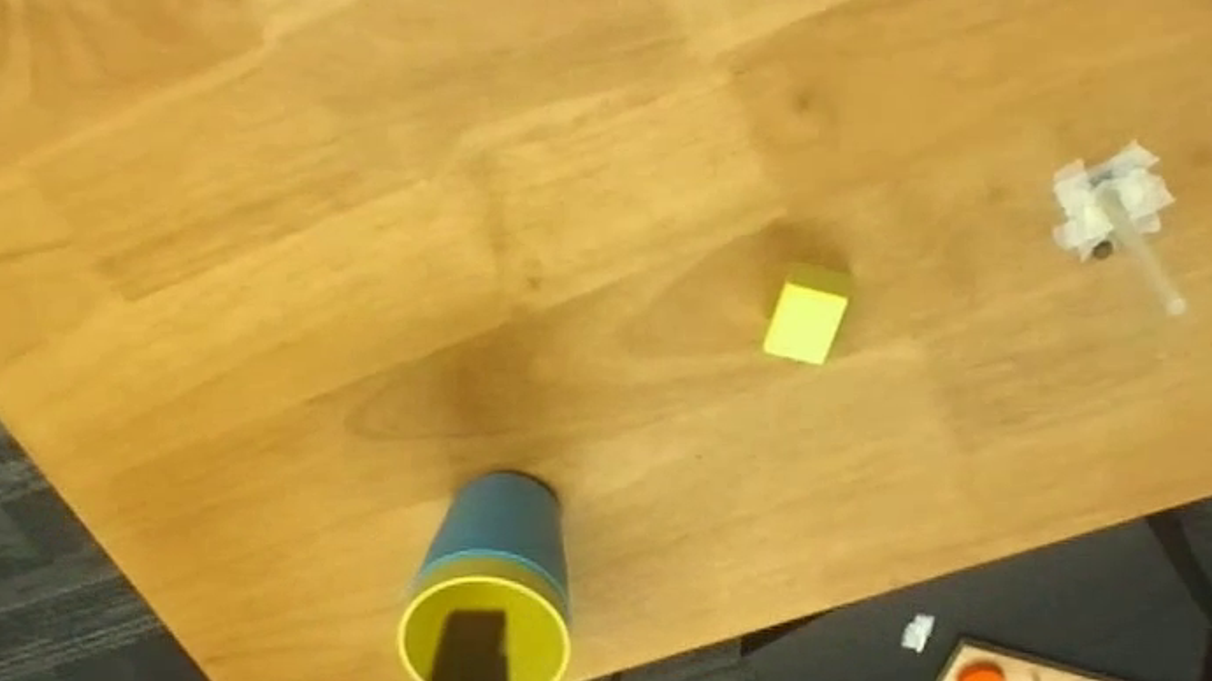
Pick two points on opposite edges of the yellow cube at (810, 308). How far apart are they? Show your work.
Real size: about 4.1 cm
Opposite edges: (793, 358), (824, 269)
Size in pixels = sqrt((824 - 793)^2 + (358 - 269)^2) = 94 px
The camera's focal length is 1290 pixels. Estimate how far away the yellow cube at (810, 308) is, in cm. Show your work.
Distance from the camera = focal length * real size / size in pixels = 1290 * 4.1 / 94 = 56.3 cm
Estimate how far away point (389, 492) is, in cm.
66.6
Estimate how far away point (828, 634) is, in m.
1.016
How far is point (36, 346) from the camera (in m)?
0.625
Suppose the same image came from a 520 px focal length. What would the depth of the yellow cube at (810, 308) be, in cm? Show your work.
Distance from the camera = focal length * real size / size in pixels = 520 * 4.1 / 94 = 22.7 cm
